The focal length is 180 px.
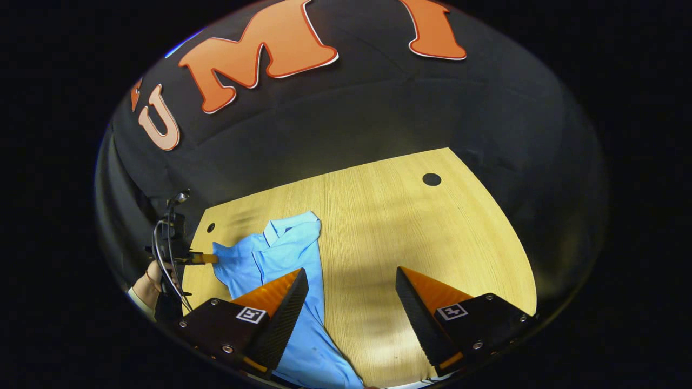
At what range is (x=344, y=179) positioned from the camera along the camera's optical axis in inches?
21.57

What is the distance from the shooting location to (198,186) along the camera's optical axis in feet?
1.652

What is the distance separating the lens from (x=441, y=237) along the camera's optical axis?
32.2 cm

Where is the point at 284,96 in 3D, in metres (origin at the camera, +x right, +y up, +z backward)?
(-0.140, 0.258, -0.304)

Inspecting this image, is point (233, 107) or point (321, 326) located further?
point (233, 107)

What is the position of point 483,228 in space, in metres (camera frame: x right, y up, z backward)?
(0.308, -0.075, -0.299)

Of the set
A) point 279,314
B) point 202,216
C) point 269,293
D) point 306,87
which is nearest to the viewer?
point 279,314

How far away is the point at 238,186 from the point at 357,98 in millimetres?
538

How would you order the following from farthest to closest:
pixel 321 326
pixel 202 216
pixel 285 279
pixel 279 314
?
1. pixel 202 216
2. pixel 321 326
3. pixel 285 279
4. pixel 279 314

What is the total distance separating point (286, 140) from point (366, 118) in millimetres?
222

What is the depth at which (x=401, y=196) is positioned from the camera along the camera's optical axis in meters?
0.436

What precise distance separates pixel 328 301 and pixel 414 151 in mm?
537

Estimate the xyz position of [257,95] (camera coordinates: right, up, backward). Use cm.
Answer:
(-20.2, 26.4, -28.3)

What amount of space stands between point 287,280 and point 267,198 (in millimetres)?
533

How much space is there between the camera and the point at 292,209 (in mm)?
510

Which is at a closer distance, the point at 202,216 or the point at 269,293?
the point at 269,293

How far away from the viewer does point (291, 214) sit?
19.53 inches

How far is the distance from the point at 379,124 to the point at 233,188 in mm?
578

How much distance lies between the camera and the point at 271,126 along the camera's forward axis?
0.374 m

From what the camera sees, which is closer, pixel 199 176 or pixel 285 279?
pixel 285 279

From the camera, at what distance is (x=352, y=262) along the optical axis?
1.117 ft

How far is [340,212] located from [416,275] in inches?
13.60

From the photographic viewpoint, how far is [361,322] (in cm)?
23.9
